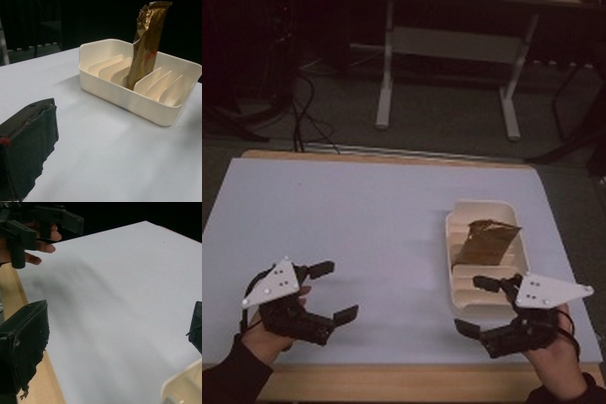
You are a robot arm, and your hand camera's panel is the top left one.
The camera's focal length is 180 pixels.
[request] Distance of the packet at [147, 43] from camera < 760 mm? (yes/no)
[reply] Yes
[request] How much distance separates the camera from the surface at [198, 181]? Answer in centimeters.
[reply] 22.8 cm
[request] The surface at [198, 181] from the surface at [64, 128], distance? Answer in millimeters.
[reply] 211 mm
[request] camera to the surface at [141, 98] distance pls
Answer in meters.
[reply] 0.312 m
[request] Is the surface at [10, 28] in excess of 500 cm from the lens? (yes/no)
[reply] No
